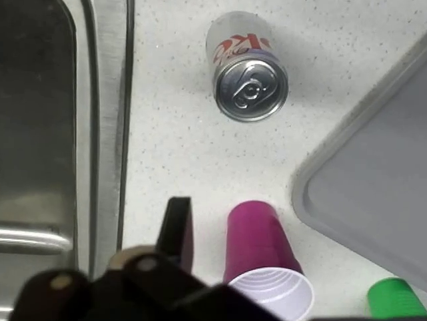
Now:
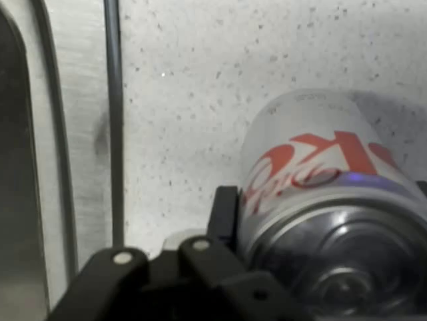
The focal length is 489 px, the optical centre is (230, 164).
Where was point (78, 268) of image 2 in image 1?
[98, 162]
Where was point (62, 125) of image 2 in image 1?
[96, 74]
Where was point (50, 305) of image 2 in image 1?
[76, 188]
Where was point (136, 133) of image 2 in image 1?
[139, 79]
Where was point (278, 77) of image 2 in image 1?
hidden
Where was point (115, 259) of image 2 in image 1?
on the gripper
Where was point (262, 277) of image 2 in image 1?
on the gripper
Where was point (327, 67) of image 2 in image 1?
hidden
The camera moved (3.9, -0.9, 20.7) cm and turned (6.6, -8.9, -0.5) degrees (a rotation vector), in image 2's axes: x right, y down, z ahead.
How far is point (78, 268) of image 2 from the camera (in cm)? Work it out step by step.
In image 1: (98, 162)
Lens distortion: small
Corrected for the turn = (98, 162) rotated by (-6.6, 8.9, 0.5) degrees = (176, 217)
Shift in x = 176 - 78 = 98 px
Pixels from centre = 176 - 230 = -54 px
Depth = (focal length · move right - pixels from centre · move ahead) / shift = (489 · 3.9 - (-54) · 20.7) / 98 = (1907.1 - (-1117.8)) / 98 = 3024.9 / 98 = 30.9 cm
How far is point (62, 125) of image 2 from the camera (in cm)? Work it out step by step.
In image 1: (96, 74)
Lens distortion: small
Corrected for the turn = (96, 74) rotated by (-6.6, 8.9, 0.5) degrees = (177, 132)
Shift in x = 177 - 62 = 115 px
Pixels from centre = 177 - 230 = -53 px
Depth = (focal length · move right - pixels from centre · move ahead) / shift = (489 · 3.9 - (-53) · 20.7) / 115 = (1907.1 - (-1097.1)) / 115 = 3004.2 / 115 = 26.1 cm
